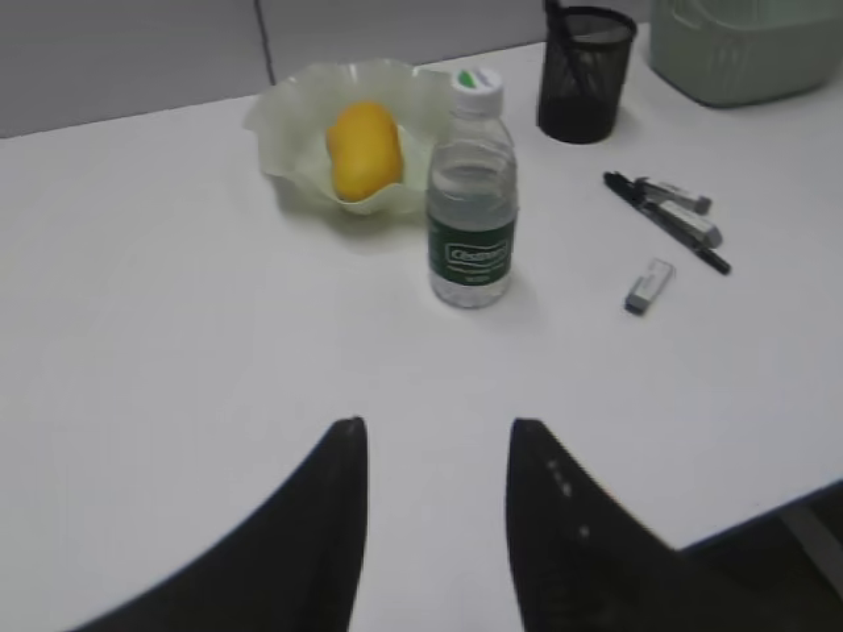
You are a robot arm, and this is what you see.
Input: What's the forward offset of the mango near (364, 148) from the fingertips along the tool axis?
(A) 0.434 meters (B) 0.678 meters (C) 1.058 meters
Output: A
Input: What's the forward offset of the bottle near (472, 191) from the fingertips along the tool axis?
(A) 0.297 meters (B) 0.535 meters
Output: A
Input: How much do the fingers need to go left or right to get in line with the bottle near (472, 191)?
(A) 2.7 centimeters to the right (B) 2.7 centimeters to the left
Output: A
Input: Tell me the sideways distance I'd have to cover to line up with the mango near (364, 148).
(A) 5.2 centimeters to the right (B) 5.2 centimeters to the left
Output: B
